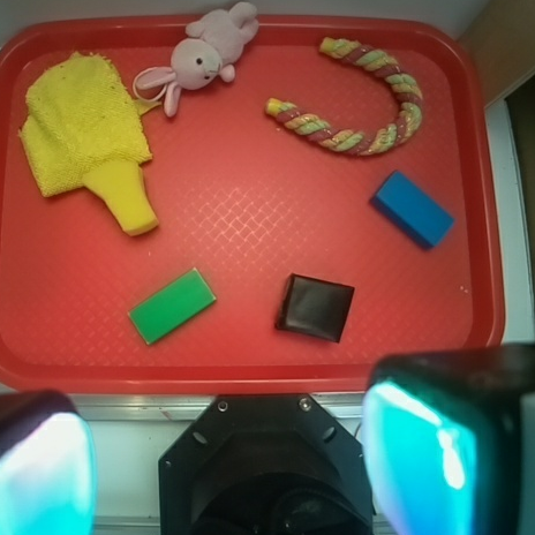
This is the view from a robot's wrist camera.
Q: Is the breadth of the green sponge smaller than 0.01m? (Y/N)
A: N
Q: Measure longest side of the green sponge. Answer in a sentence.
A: The physical length of the green sponge comes to roughly 0.060m.
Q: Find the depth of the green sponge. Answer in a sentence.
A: Along the camera's viewing axis, the green sponge is 0.279m out.
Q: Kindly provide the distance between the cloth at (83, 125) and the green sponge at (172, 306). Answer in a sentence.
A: Taking depth into account, the cloth and the green sponge are 0.151m apart.
